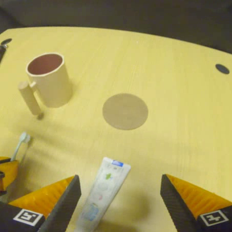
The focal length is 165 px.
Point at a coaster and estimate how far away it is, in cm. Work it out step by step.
Location: (125, 111)
Edges: (102, 111), (148, 111)
Size in pixels = 148 - 102 = 46 px
Actual size ≈ 9.1 cm
Depth = focal length × actual size / size in pixels = 165 × 9.1 / 46 = 32.6 cm
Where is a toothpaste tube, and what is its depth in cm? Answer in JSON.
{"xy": [101, 197], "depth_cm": 20.5}
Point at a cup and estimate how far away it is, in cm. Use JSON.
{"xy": [49, 79], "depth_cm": 25.7}
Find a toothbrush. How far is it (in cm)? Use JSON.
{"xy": [23, 139], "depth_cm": 24.9}
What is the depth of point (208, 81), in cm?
41.5
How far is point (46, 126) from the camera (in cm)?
29.2
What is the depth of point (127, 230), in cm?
17.6
